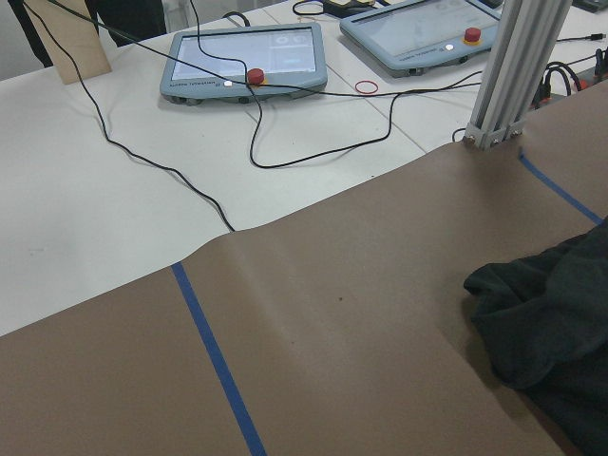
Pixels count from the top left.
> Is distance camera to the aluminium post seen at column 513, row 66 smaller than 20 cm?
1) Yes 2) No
2
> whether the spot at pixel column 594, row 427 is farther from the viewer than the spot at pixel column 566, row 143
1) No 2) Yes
1
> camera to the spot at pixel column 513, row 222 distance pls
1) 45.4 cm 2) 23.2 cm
1
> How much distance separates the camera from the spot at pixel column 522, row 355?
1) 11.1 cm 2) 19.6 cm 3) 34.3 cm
3
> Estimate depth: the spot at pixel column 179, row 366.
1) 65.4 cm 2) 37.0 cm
2
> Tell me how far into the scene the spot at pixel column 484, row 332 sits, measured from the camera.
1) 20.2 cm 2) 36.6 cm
2
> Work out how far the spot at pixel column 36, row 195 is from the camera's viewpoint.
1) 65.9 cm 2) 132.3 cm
1
